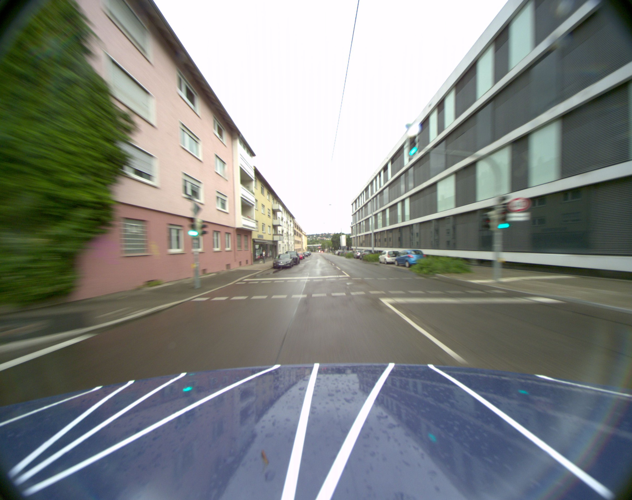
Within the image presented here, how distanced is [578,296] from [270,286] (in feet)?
37.8

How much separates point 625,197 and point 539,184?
3.65 meters

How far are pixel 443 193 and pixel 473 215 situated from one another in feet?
15.1

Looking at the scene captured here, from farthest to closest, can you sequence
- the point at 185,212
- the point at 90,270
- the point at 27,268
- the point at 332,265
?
1. the point at 332,265
2. the point at 185,212
3. the point at 90,270
4. the point at 27,268

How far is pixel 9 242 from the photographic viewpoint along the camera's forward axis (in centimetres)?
542

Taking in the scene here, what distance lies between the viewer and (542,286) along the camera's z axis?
8863 millimetres

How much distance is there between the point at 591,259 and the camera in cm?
954

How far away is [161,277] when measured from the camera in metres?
10.6

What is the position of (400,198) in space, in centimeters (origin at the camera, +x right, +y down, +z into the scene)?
(1160, -743, 3077)

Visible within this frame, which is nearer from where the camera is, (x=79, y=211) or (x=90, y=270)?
(x=79, y=211)

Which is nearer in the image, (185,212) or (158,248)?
(158,248)

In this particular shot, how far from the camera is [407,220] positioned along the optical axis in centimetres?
2916

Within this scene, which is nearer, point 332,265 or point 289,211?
point 332,265

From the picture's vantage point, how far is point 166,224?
11150 millimetres

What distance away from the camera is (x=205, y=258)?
583 inches

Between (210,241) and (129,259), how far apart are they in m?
6.90

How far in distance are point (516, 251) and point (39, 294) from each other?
20.5m

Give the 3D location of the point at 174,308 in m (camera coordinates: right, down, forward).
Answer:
(-4.50, 1.75, 6.99)

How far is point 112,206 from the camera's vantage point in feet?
23.3

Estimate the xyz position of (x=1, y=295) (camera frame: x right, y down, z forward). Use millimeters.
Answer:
(-7352, 991, 5172)

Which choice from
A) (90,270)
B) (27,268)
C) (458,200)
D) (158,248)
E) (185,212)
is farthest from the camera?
(458,200)

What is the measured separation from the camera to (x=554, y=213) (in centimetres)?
1111

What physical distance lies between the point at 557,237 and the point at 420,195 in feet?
51.9
